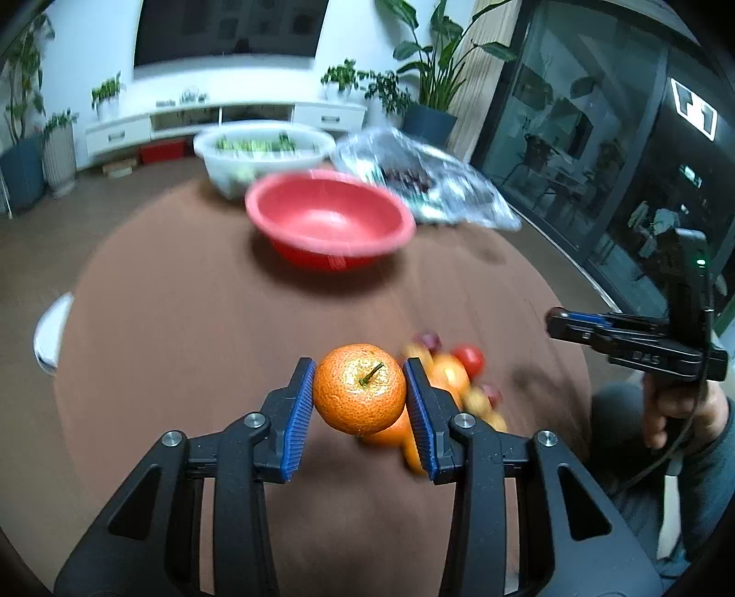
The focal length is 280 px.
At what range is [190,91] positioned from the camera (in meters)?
1.353

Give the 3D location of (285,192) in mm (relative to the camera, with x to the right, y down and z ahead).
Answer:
(-99, -137, 355)

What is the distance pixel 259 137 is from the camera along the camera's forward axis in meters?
0.465

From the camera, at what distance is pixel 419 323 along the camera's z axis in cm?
29.0

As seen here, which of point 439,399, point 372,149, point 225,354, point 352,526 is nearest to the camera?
point 439,399

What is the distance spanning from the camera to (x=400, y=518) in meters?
0.149

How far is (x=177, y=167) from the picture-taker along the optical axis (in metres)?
1.492

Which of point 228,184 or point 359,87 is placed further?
point 359,87

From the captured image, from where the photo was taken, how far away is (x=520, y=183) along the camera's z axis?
2359mm

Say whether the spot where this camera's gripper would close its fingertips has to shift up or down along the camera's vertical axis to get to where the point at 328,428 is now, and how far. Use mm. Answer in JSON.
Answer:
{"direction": "down", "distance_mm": 64}

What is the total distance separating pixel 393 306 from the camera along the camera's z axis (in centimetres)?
29.9

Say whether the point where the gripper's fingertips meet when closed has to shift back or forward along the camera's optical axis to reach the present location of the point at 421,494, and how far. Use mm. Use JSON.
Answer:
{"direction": "forward", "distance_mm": 34}

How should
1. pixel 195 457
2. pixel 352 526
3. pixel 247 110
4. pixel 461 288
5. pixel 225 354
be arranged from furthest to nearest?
pixel 247 110
pixel 461 288
pixel 225 354
pixel 352 526
pixel 195 457

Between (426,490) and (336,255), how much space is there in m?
0.222

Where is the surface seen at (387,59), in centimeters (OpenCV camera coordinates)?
(22.9, -191.7, 170.4)

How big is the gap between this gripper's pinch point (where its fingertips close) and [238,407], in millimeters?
116

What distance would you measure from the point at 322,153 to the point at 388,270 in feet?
0.661

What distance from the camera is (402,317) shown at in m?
0.291

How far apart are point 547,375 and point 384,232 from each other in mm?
273

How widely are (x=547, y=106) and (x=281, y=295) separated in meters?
3.188

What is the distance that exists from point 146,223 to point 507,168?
309.6 centimetres

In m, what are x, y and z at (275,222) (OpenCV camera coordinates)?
(-0.105, -0.092, 0.341)

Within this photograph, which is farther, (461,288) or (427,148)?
(427,148)

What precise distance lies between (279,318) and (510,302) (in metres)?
0.301

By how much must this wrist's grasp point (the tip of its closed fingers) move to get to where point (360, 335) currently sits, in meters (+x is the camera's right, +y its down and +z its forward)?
(0.002, 0.003, 0.131)

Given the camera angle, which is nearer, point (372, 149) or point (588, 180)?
point (372, 149)

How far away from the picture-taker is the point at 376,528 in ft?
0.464
